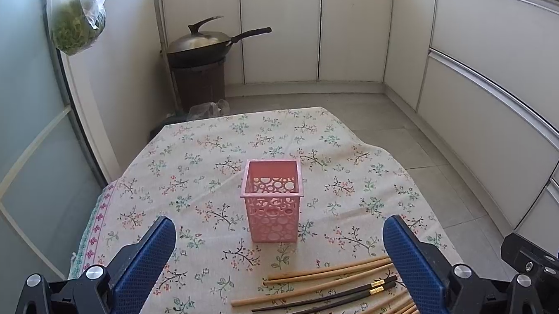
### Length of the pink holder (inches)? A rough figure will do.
Approximately 5 inches.

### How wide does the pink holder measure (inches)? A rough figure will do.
Approximately 3 inches.

